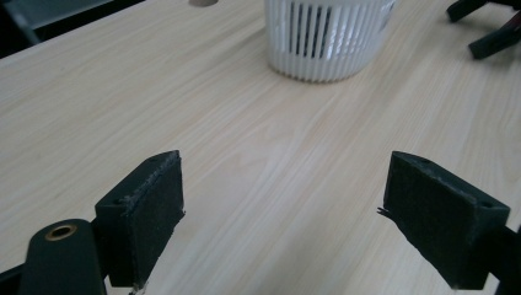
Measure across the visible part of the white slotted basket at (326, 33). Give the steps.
True size ~ 12.2 cm
Opposite edges: (268, 41), (382, 41)
Apparent size = 382 - 268 = 114 px
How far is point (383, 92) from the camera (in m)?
0.280
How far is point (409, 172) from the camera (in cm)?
8.6
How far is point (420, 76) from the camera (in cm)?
29.8
